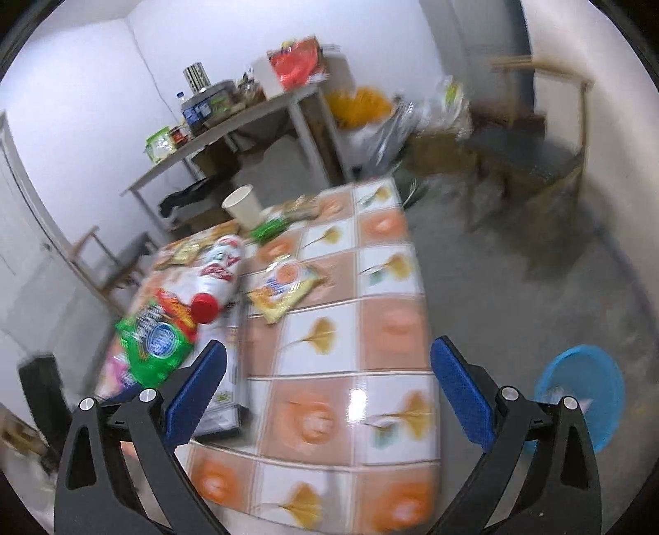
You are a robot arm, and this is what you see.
If I'm looking through this camera, how far away is the surface at [140, 147]? I need it in mm. Leave out the unit.
=> 1592
Between the surface at [190, 394] and the surface at [227, 317], what's closest to the camera?
=> surface at [190, 394]
Answer this for the image: the surface at [384, 148] closer to the camera than the surface at [353, 233]? Return a boolean.
=> False
So how far away from us is the surface at [370, 353] in this picture? I need it in mm. Leave out the unit.
=> 258
need distance the surface at [227, 317] to the surface at [190, 394]
I need it in mm. Leave out the unit.
=> 276
Work out how far the surface at [370, 353] is from the surface at [140, 147]. I need it in mm. Leave out the unit.
=> 2466
